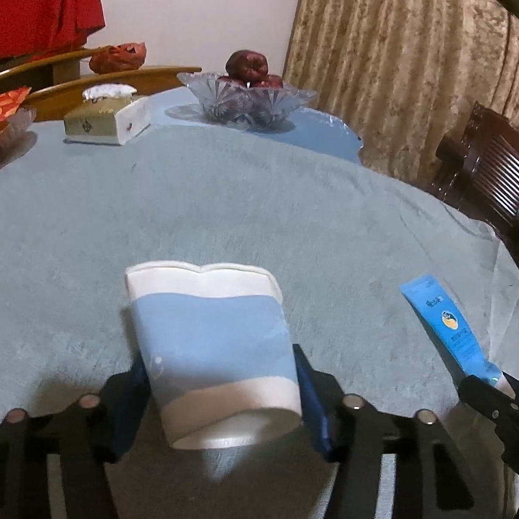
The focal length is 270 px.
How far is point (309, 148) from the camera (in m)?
0.395
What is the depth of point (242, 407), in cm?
7.5
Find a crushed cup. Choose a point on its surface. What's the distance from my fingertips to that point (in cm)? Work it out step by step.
Where the fingertips would meet: at (222, 354), depth ~ 13.1 cm
Crushed cup: at (211, 352), depth ~ 9.0 cm
Forward = object depth - fingertip depth = 9.0 - 13.1 = -4.1 cm
Right of the fingertips ~ -0.4 cm
Down from the fingertips ~ -1.1 cm
Total distance = sqrt(forward**2 + right**2 + down**2) = sqrt((-4.1)**2 + (-0.4)**2 + (-1.1)**2) = 4.3 cm
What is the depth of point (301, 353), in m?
0.108
